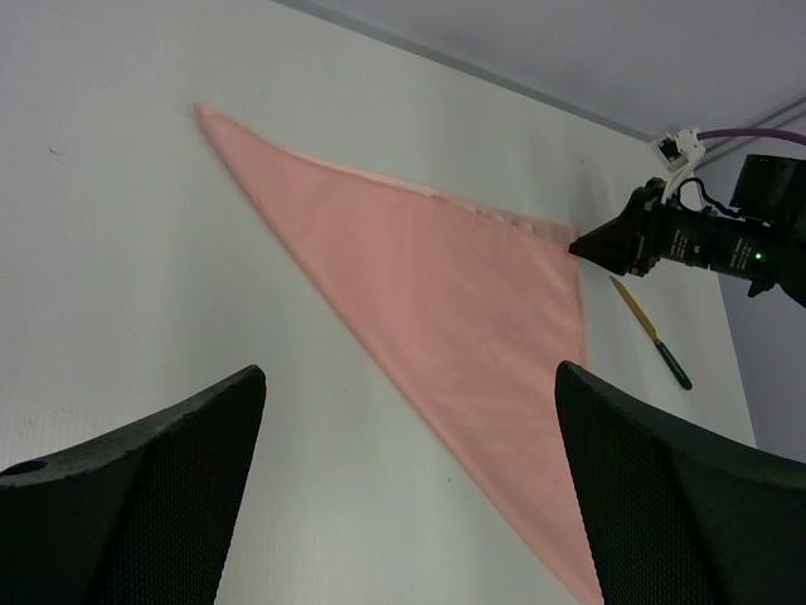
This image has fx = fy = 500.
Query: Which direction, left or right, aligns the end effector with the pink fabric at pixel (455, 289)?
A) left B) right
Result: B) right
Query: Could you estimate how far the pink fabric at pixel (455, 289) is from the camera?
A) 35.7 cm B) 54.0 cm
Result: B) 54.0 cm
